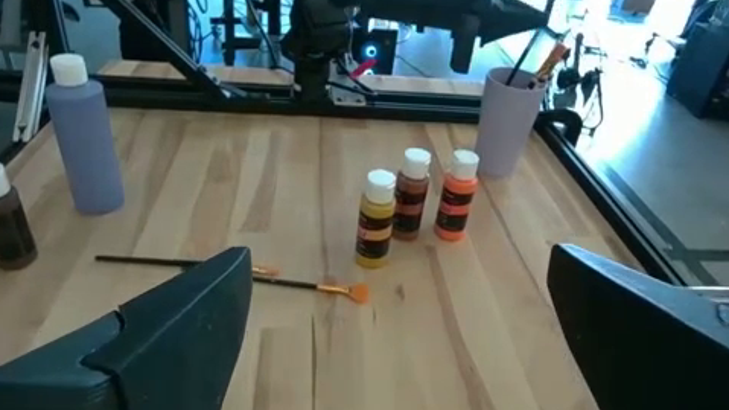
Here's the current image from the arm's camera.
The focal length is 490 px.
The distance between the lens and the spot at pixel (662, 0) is 4.208 m.
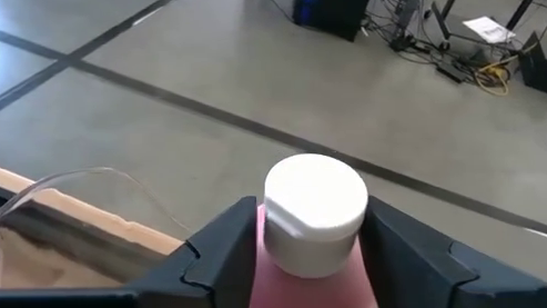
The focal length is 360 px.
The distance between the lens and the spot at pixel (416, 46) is 2.568 m.
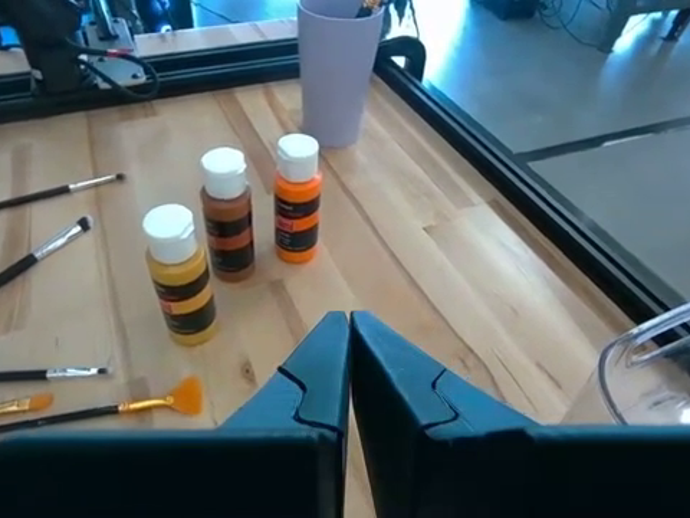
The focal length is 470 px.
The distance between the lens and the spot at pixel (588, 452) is 0.036 m.
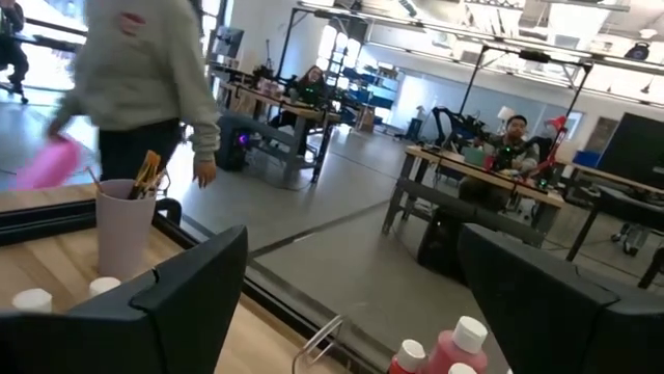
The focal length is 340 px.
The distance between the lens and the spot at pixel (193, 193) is 2.794 m.
